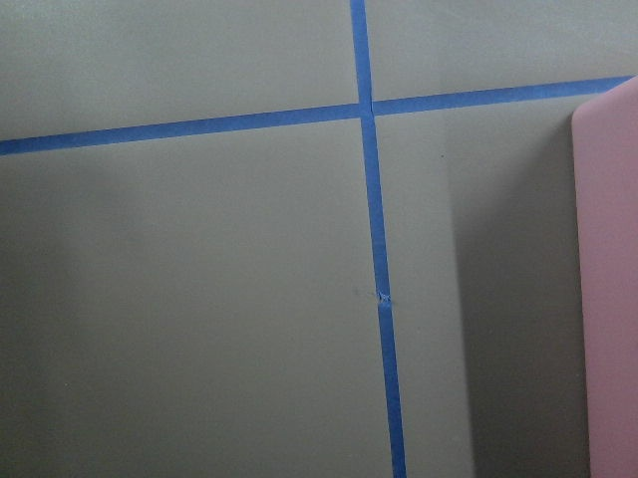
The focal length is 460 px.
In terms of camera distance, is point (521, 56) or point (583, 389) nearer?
point (521, 56)

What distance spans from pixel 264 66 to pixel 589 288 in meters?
0.27

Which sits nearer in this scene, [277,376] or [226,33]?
[226,33]

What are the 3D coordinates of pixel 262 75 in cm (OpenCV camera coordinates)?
(-3.9, -11.3, 31.6)

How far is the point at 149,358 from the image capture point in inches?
13.09

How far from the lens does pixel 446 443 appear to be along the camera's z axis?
33.9 centimetres

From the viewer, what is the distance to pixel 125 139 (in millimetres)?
319

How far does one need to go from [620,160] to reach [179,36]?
0.29 m

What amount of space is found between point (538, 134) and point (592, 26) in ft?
0.27

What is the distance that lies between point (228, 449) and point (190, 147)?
21.9 centimetres

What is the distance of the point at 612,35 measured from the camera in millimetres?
314

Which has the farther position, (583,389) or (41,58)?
(583,389)

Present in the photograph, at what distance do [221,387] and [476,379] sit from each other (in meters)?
0.18

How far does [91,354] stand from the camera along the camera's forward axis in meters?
0.33

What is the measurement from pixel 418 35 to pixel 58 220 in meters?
0.28

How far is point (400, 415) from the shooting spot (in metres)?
0.34

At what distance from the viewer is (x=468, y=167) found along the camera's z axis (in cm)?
32.2

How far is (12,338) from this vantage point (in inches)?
13.03

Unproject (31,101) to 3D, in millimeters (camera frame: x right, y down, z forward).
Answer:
(-197, -97, 316)

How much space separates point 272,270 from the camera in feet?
1.07

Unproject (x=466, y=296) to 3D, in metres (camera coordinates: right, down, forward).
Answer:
(0.104, 0.039, 0.330)
